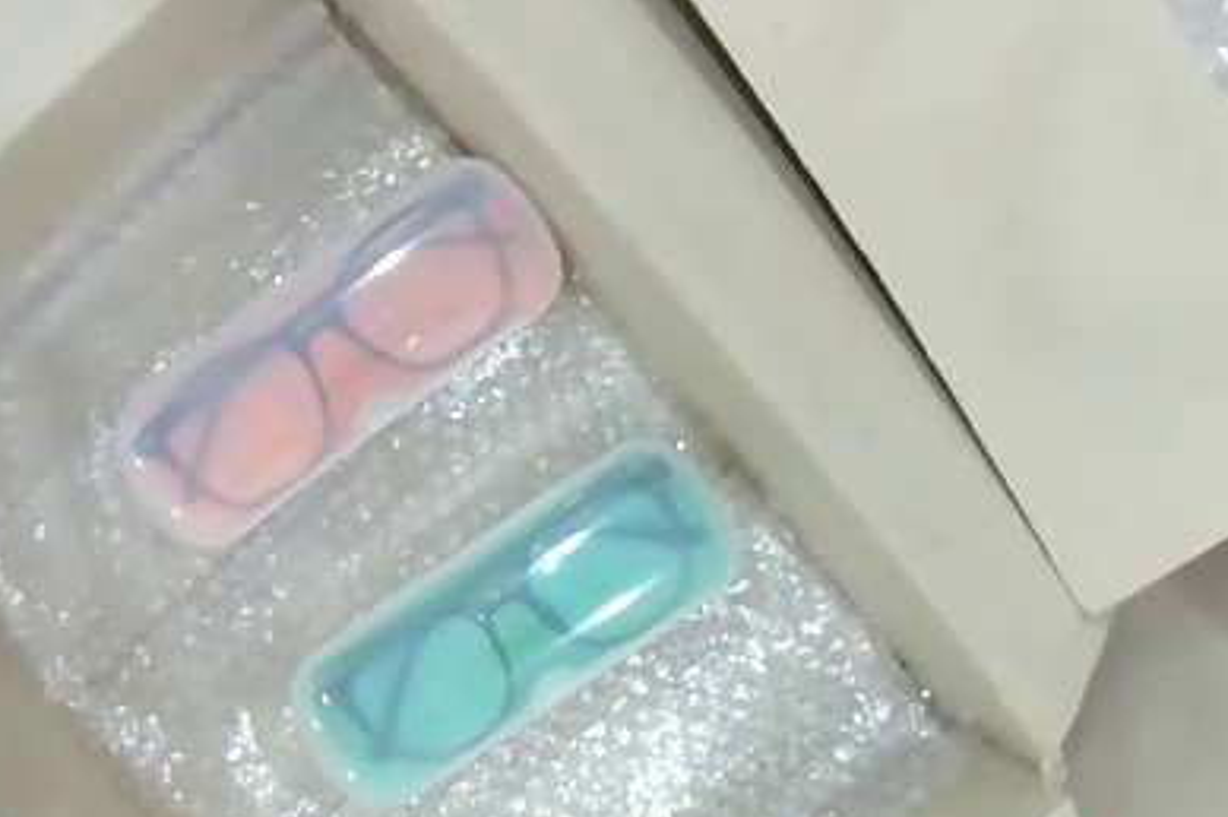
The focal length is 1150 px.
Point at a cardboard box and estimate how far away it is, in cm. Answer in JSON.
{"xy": [1096, 362], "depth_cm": 33.0}
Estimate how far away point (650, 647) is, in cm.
41.6
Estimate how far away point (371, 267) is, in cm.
39.1
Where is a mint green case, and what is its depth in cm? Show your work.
Pixel: (602, 562)
Edge pixels: (319, 753), (712, 492)
Size in the image = √((712 − 319)² + (753 − 492)²) = 472 px
True size ≈ 16.4 cm
Distance = focal length × true size / size in the image = 1150 × 16.4 / 472 = 40.0 cm
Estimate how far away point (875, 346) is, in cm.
34.5
